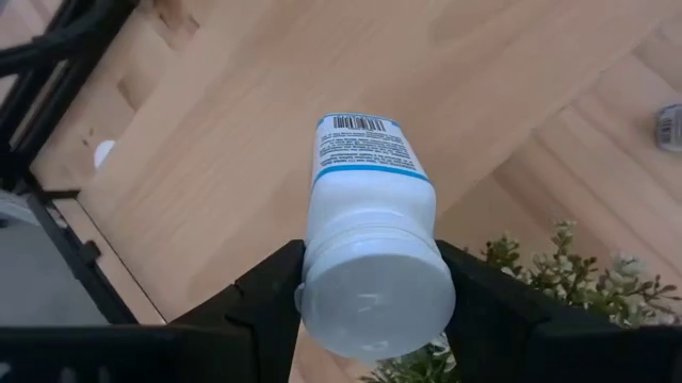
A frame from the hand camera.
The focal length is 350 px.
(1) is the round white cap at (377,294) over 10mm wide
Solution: yes
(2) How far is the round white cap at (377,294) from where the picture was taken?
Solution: roughly 3.2in
